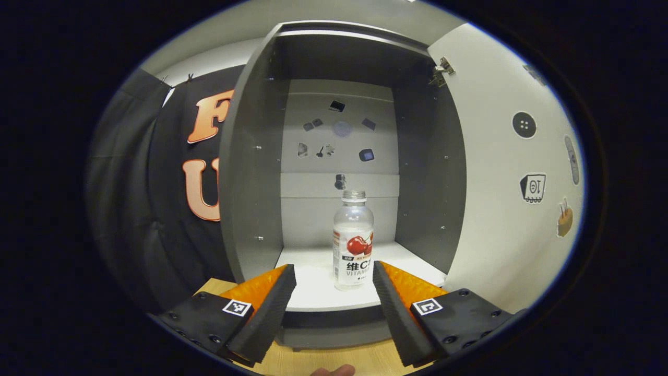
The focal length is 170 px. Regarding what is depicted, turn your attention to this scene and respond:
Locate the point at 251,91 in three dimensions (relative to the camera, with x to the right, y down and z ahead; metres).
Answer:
(-0.112, -0.154, 0.171)

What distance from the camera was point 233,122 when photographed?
0.148m

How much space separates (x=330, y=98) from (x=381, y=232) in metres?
0.510

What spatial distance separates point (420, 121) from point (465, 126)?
0.170 m

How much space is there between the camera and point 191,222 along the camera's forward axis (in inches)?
23.04

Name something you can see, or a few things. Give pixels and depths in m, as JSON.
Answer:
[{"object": "white cabinet shelf", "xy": [312, 292], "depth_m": 0.239}, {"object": "red-fruit label", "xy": [353, 243], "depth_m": 0.229}]

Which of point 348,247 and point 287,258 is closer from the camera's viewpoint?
point 348,247

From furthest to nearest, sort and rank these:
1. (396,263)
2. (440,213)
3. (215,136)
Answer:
(215,136), (396,263), (440,213)

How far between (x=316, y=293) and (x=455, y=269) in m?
0.256

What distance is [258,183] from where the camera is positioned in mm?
257

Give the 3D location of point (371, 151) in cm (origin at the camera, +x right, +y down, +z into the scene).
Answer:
(11.8, -13.4, 48.0)

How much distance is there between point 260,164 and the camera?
0.263m

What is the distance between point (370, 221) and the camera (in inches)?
9.38

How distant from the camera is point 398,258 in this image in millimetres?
368

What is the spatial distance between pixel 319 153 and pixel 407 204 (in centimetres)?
30.1

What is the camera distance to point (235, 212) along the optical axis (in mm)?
167

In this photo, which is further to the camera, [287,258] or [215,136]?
[215,136]

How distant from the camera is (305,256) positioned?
1.315 feet
